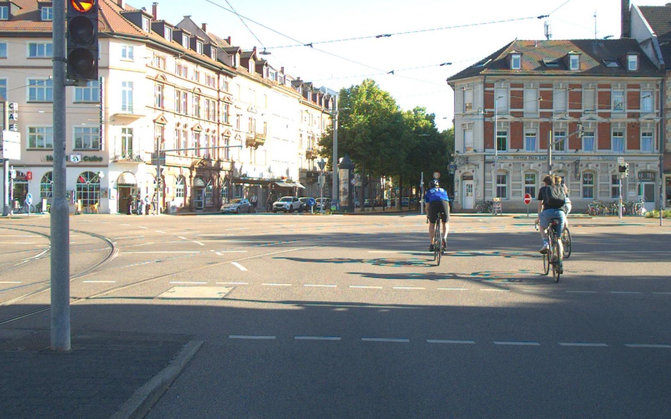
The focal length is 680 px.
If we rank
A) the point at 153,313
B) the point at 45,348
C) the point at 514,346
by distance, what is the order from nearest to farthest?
the point at 45,348
the point at 514,346
the point at 153,313

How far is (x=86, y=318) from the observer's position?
7691 millimetres

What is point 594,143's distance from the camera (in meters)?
58.0

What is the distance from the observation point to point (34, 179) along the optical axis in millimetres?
57222

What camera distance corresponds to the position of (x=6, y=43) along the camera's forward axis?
56901 millimetres

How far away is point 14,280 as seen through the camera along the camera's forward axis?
1100 centimetres

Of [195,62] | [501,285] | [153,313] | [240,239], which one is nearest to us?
[153,313]

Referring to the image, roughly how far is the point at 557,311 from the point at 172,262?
7880mm

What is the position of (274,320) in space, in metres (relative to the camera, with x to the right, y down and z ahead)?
(-0.70, 1.22, 7.88)

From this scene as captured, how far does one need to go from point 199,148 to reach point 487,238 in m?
40.2

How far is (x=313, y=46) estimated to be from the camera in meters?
19.5

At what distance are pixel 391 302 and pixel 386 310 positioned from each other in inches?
21.6

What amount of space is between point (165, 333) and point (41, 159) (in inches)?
2180

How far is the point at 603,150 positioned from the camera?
5773 centimetres

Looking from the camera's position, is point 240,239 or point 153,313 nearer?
point 153,313

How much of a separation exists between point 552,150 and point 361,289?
50853 mm

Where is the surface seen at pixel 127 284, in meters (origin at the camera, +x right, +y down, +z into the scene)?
(-3.19, 1.09, 10.48)

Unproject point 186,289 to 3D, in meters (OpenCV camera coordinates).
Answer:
(-2.17, 1.12, 9.93)

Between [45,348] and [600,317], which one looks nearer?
[45,348]

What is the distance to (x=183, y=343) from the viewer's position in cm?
652

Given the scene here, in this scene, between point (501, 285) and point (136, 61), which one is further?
point (136, 61)

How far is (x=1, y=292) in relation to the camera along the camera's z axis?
968 centimetres

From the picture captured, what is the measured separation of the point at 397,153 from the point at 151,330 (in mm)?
63222
